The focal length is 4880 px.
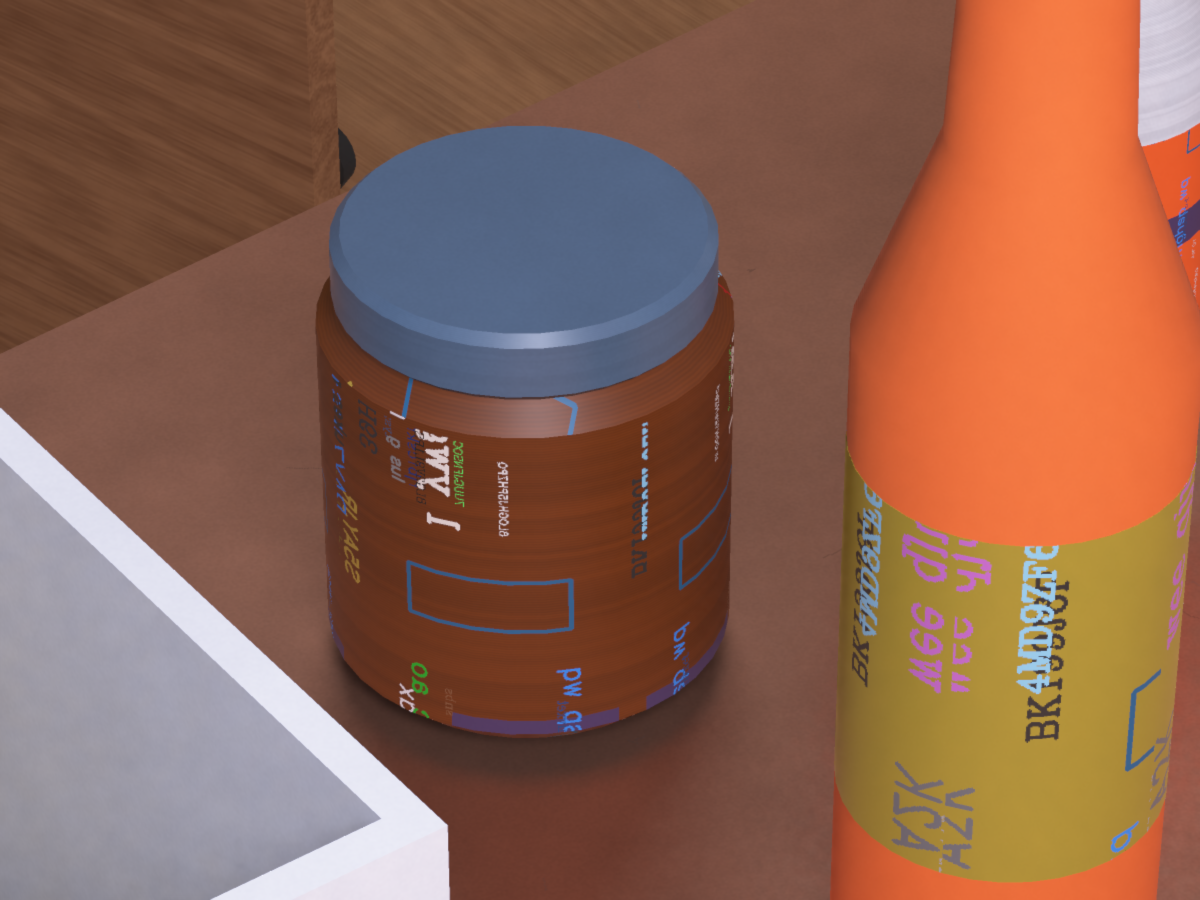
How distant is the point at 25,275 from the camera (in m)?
1.835

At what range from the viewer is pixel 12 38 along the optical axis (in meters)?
1.769

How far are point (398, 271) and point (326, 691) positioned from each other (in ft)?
0.325

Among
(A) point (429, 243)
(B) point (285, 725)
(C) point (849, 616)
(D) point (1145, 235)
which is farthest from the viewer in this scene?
(A) point (429, 243)

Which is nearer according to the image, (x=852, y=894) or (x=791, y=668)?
(x=852, y=894)

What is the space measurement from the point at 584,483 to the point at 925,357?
4.80 inches

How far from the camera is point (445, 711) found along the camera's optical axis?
3.101 ft

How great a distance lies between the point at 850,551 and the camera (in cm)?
84.4

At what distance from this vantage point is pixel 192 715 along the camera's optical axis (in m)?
0.638

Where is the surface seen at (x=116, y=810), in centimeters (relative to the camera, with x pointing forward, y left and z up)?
(67.2, 6.7, -5.0)

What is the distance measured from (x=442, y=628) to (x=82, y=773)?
25.9cm

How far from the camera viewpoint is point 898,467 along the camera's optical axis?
2.681 feet

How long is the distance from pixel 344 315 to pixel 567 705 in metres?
0.089

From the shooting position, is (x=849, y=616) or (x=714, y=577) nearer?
(x=849, y=616)

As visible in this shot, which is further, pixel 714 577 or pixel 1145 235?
pixel 714 577

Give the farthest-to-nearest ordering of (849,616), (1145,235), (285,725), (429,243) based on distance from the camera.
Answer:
(429,243) > (849,616) > (1145,235) > (285,725)

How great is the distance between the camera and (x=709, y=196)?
110.4 cm

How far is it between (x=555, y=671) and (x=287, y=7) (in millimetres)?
759

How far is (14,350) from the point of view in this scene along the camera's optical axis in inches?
41.61

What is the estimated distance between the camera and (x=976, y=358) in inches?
31.45

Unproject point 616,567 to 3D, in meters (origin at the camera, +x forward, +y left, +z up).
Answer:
(0.925, -0.003, -0.022)

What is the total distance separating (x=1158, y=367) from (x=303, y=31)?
2.919ft

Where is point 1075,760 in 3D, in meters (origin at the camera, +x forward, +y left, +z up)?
(0.845, -0.082, -0.054)
